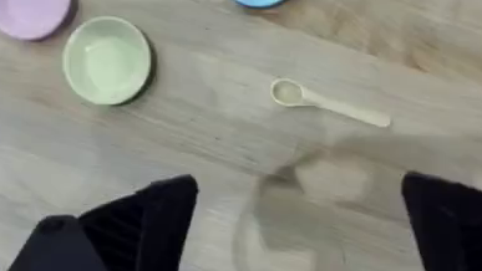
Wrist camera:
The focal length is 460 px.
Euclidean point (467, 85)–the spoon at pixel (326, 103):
126 millimeters
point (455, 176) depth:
384 millimeters
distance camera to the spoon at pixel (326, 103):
402 millimeters
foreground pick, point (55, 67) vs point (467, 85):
point (467, 85)
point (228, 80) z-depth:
420 millimeters
